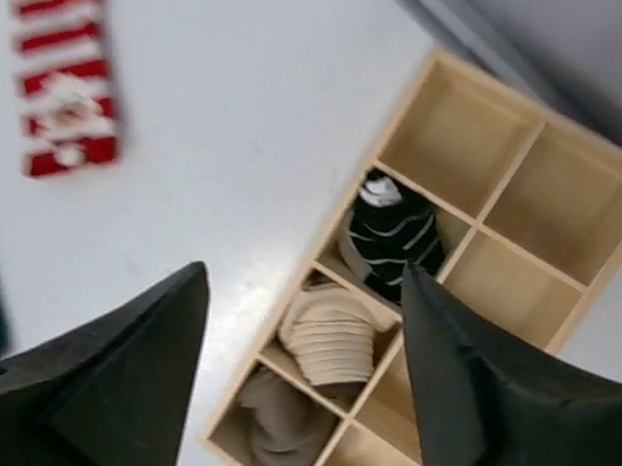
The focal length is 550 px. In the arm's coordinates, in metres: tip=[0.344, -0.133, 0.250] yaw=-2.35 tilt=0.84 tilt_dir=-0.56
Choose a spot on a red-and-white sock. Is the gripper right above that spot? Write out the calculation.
Red-and-white sock: at (64, 82)
Spot straight below the gripper: (389, 222)
Gap right in the picture: about -0.267 m
Gap up in the picture: about 0.103 m
Picture right, in the arm's axes = (cos(yaw), sin(yaw)) = (cos(-2.35), sin(-2.35)) = (-0.703, -0.711)
Picture up, in the arm's axes = (-sin(yaw), cos(yaw)) = (0.711, -0.703)
Move = gap right * picture right + gap up * picture up = -0.267 * (-0.703, -0.711) + 0.103 * (0.711, -0.703) = (0.261, 0.117) m
New position = tip + move = (0.344, -0.133) + (0.261, 0.117) = (0.605, -0.016) m
Distance to move = sqrt(0.261^2 + 0.117^2) = 0.286 m
Lined up (within 0.02 m)? 0.286 >= 0.02, so no
